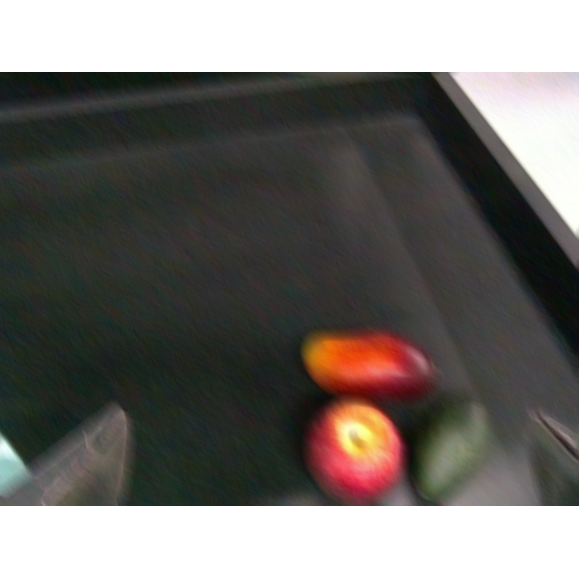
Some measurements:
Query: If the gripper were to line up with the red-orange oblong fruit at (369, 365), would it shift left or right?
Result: right
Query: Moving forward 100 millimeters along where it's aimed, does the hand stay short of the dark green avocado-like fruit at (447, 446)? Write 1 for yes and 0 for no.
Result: 1
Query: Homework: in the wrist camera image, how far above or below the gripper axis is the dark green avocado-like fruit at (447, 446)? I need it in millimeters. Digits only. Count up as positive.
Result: -226
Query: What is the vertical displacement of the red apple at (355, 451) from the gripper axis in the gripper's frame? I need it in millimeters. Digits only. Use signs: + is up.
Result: -215
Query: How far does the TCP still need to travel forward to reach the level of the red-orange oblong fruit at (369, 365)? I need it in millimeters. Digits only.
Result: 296
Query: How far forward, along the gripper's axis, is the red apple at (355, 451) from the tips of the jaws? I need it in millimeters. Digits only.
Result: 207
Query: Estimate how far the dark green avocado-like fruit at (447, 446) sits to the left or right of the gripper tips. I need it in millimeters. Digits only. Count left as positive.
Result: -126
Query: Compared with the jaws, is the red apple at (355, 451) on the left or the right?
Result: right
